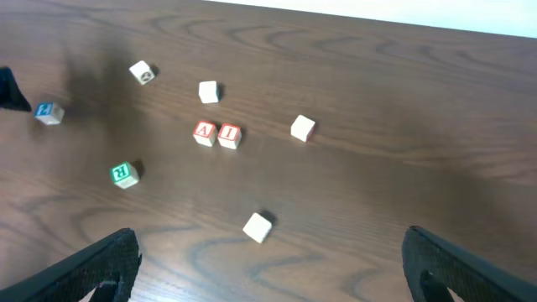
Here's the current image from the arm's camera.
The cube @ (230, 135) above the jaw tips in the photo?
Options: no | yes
yes
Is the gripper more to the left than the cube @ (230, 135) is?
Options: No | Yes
No
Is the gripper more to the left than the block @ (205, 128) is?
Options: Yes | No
No
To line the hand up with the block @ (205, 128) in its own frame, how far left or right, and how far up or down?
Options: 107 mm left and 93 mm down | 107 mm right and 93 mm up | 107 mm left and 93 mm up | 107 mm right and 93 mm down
107 mm left and 93 mm down
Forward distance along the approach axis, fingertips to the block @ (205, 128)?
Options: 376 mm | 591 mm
376 mm
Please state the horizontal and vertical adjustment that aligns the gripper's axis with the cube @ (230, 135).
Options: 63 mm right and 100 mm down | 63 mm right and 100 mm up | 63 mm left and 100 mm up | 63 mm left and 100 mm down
63 mm left and 100 mm down
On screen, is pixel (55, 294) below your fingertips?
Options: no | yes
yes
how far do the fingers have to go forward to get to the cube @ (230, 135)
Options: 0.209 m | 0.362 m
0.362 m
